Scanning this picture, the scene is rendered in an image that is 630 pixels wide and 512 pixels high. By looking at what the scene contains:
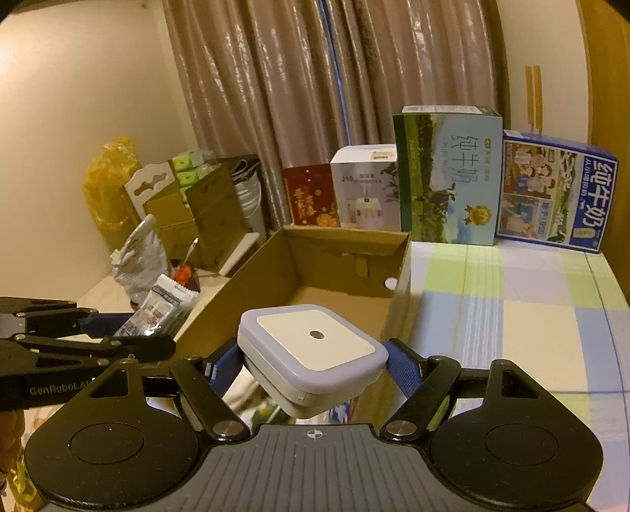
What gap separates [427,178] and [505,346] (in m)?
0.331

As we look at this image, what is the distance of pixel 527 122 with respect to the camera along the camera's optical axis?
0.740 m

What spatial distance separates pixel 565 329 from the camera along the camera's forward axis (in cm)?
33.9

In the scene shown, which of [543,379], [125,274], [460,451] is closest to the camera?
[460,451]

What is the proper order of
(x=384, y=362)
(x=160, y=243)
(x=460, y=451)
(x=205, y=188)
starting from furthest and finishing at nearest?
(x=205, y=188), (x=160, y=243), (x=384, y=362), (x=460, y=451)

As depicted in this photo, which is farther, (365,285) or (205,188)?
(205,188)

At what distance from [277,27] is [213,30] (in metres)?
0.445

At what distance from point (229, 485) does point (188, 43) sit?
2117 mm

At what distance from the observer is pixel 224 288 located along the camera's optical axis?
375 millimetres

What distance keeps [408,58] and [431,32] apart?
7.24 inches

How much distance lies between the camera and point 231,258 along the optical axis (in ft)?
4.471

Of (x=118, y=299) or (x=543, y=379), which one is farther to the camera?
(x=118, y=299)

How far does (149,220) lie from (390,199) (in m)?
0.909

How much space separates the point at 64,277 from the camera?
1146 millimetres

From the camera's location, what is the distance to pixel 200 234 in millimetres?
1154

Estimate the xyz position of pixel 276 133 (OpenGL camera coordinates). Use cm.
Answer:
(-21.5, 77.9, -151.8)

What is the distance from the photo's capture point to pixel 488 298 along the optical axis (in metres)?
0.436

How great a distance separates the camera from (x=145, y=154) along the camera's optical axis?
150.5cm

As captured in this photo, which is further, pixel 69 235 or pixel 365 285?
pixel 69 235

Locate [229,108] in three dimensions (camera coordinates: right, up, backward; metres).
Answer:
(-0.522, 1.001, -1.547)

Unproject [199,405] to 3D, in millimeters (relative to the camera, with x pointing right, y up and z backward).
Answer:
(-29, -33, -64)

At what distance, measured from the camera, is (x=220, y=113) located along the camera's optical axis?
1599 millimetres

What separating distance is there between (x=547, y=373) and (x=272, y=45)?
1.692 metres
